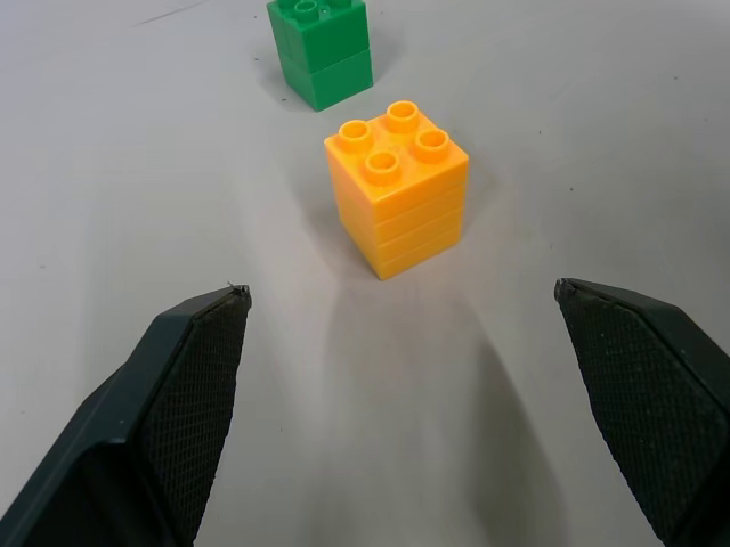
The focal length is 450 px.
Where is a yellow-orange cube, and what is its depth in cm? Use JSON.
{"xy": [396, 168], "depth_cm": 12.5}
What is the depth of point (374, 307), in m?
0.15
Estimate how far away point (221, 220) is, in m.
0.17
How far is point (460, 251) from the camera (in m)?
0.16
